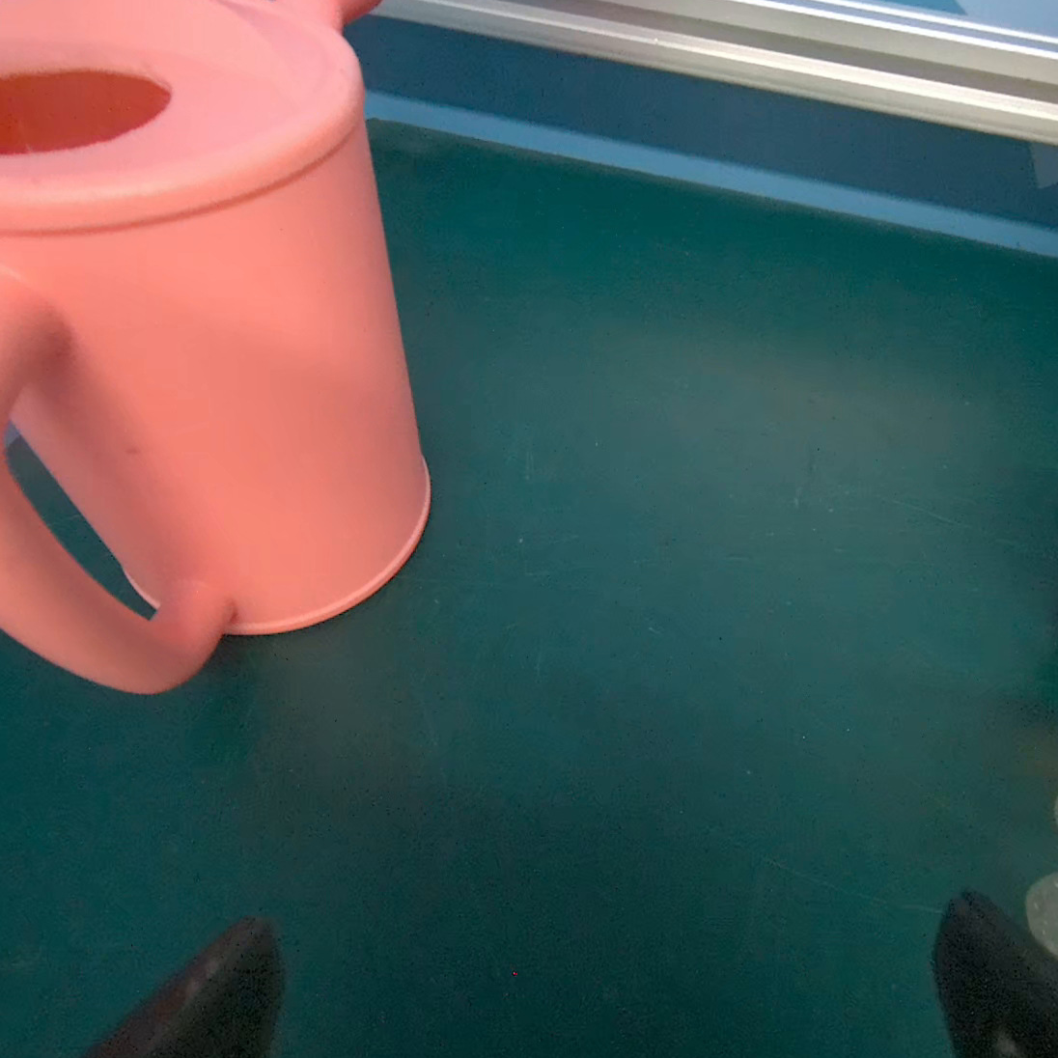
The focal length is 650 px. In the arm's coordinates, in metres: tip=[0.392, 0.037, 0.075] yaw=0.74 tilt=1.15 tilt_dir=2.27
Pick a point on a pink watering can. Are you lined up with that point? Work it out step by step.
Pink watering can: at (92, 150)
Where the gripper would land if it went straight down: (567, 993)
Offset right in the image: about -0.083 m
Offset up in the image: about 0.092 m
Image right, in the arm's axes = (cos(yaw), sin(yaw)) = (cos(0.74), sin(0.74)) = (0.738, 0.674)
Image up, in the arm's axes = (-sin(yaw), cos(yaw)) = (-0.674, 0.738)
Move = offset right * image right + offset up * image up = -0.083 * (0.738, 0.674) + 0.092 * (-0.674, 0.738) = (-0.123, 0.012) m
Goal = tip + move = (0.392, 0.037) + (-0.123, 0.012) = (0.269, 0.049) m
Distance to move = sqrt((-0.123)^2 + 0.012^2) = 0.124 m
Lined up (within 0.02 m)? 0.124 >= 0.02, so no
